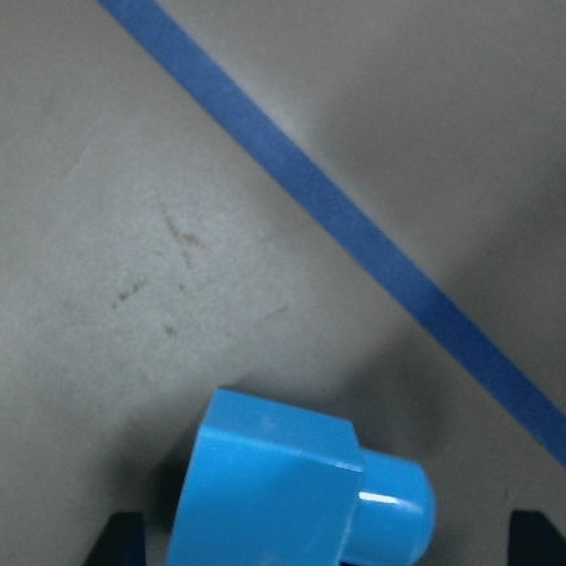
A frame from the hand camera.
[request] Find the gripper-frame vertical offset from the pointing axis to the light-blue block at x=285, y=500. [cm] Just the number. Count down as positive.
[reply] -1.8
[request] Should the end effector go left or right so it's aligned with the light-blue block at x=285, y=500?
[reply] left
